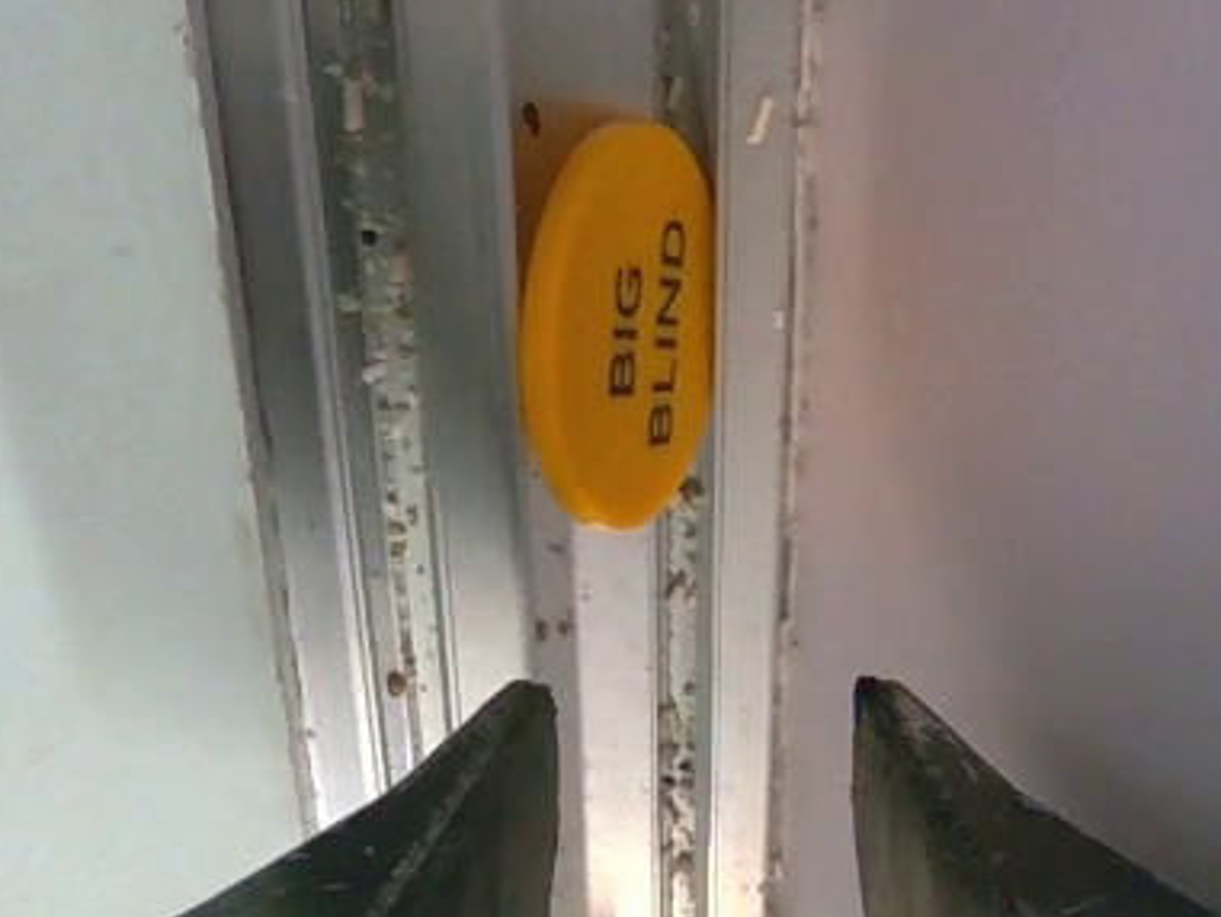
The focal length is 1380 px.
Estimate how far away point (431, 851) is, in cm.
9.3
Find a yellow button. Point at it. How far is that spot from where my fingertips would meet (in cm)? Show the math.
Where the fingertips would meet: pixel (702, 704), depth ≈ 14.9 cm
Yellow button: pixel (613, 328), depth ≈ 15.9 cm
Forward = object depth - fingertip depth = 15.9 - 14.9 = 1.0 cm
Right of the fingertips ≈ -1.0 cm
Down from the fingertips ≈ -4.2 cm
Straight-line distance = √(forward² + right² + down²) = √(1.0² + (-1.0)² + (-4.2)²) = 4.4 cm
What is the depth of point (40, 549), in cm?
12.2
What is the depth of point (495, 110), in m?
0.139
